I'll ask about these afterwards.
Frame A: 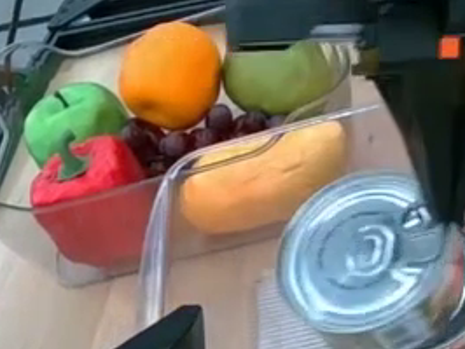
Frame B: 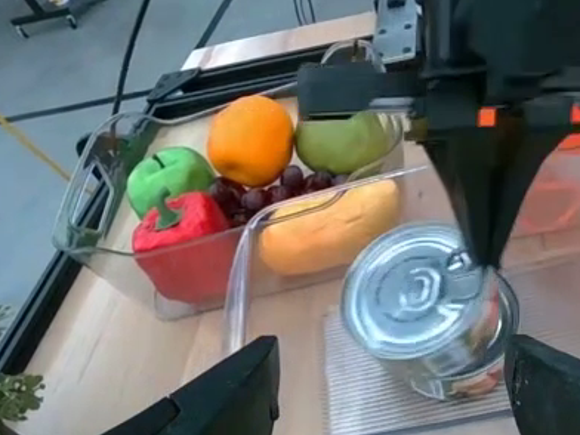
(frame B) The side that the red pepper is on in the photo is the left.
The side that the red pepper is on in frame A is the left.
